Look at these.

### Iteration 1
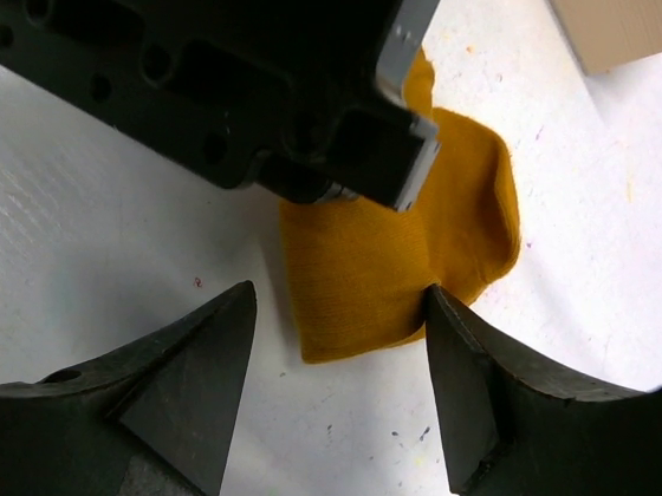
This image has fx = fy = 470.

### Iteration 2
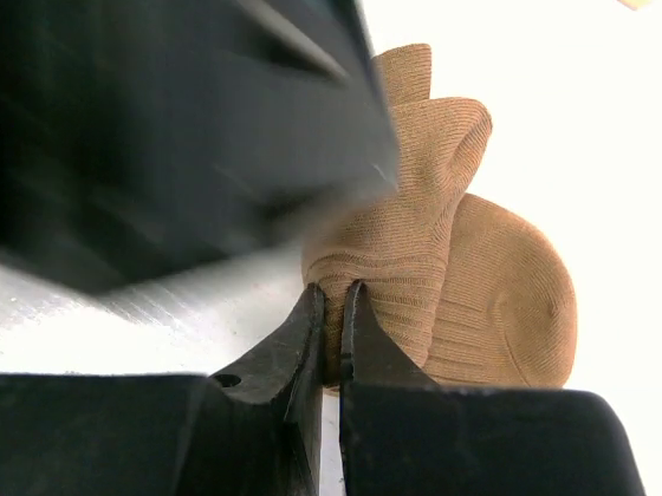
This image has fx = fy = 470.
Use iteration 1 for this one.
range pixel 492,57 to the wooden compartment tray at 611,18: 6 cm

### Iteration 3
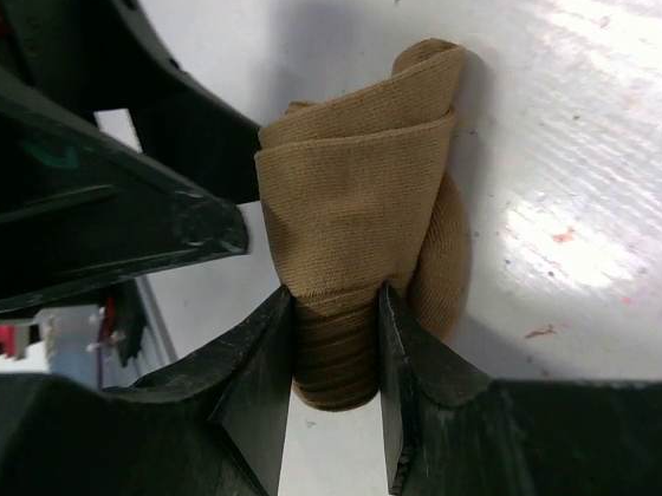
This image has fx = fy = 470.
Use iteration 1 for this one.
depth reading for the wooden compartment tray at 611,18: 21 cm
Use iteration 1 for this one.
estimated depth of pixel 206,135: 6 cm

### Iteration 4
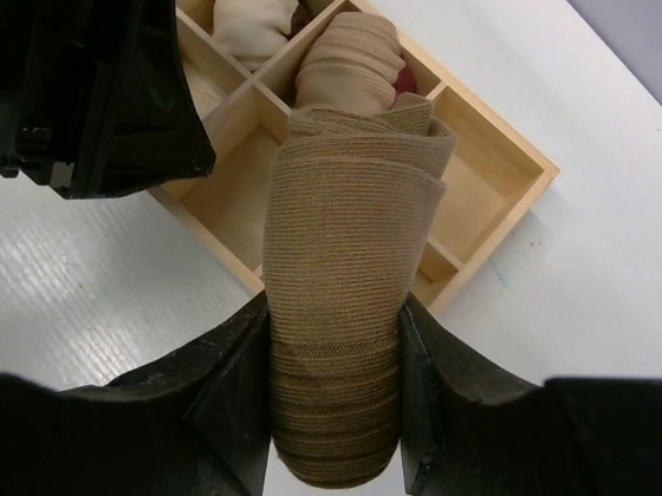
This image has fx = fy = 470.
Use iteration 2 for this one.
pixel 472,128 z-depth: 15 cm

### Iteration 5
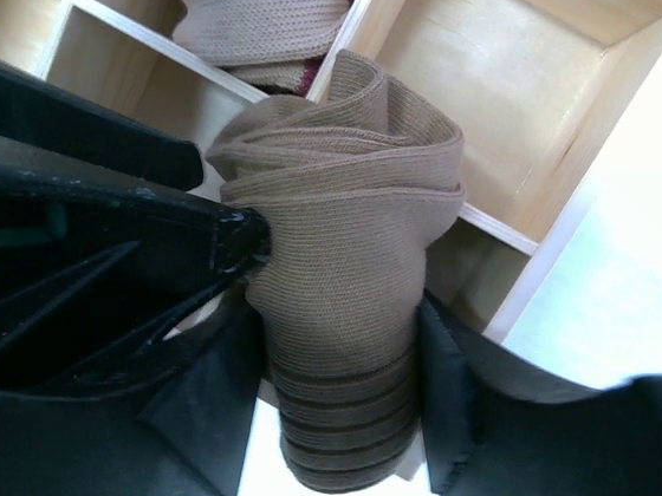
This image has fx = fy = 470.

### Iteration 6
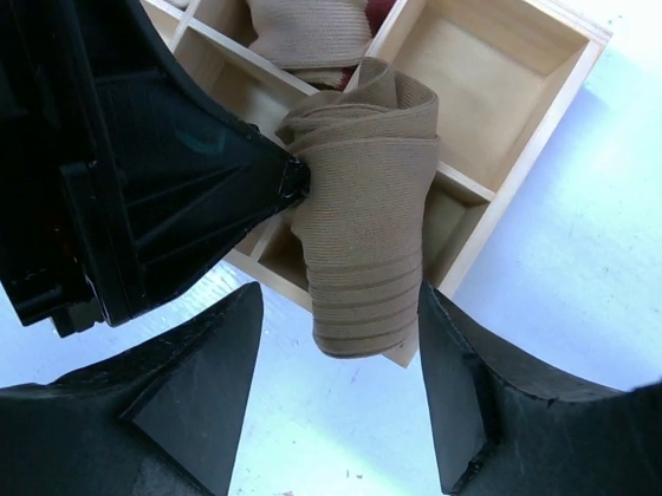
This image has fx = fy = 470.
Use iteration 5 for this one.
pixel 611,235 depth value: 17 cm
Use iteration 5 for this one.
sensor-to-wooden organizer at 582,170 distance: 12 cm
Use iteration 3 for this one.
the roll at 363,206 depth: 13 cm
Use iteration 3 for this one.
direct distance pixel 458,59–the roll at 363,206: 5 cm
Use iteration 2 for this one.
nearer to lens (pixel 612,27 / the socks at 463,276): the socks at 463,276
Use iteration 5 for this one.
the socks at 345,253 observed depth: 10 cm
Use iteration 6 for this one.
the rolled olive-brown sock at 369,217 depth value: 16 cm
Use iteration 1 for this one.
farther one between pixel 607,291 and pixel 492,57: pixel 607,291
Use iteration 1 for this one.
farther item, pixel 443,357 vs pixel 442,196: pixel 442,196
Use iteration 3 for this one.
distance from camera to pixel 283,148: 13 cm
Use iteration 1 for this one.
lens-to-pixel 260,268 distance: 16 cm
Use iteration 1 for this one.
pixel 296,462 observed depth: 17 cm
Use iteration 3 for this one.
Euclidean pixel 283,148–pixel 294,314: 5 cm
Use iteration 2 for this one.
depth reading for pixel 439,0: 20 cm
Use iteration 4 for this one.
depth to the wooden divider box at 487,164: 28 cm
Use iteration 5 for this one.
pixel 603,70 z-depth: 15 cm
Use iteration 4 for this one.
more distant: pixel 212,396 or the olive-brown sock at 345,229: the olive-brown sock at 345,229
